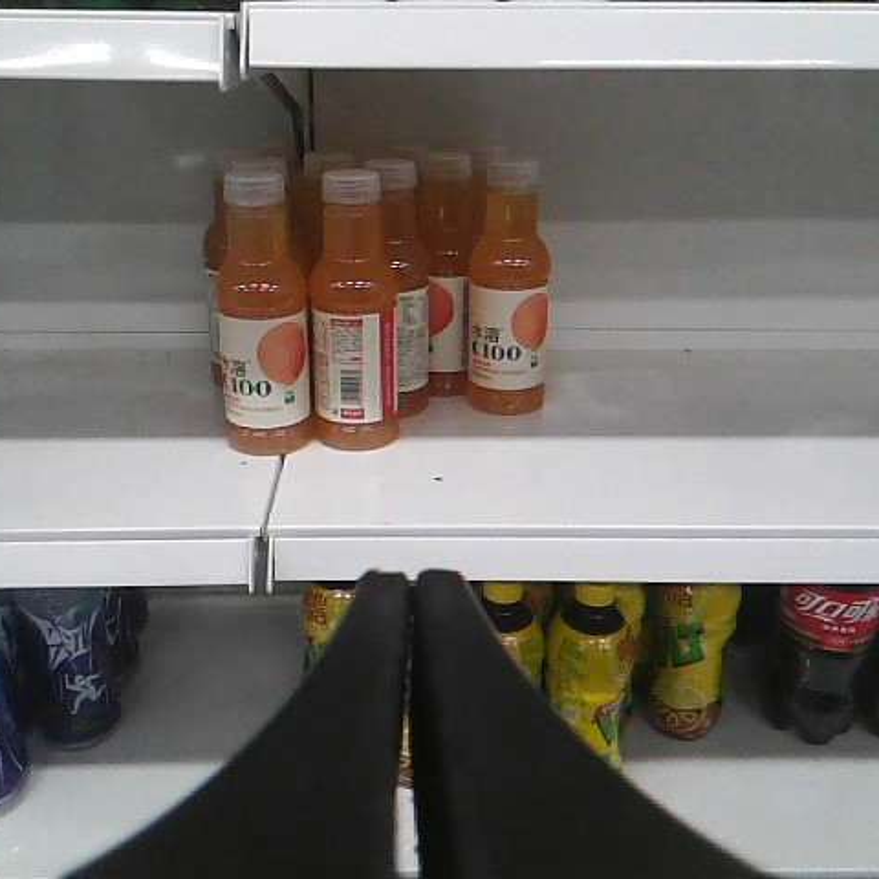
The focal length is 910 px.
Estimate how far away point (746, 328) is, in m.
0.882
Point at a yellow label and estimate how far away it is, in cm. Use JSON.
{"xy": [693, 614], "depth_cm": 76.2}
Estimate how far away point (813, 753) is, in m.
0.803
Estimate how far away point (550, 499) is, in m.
0.610
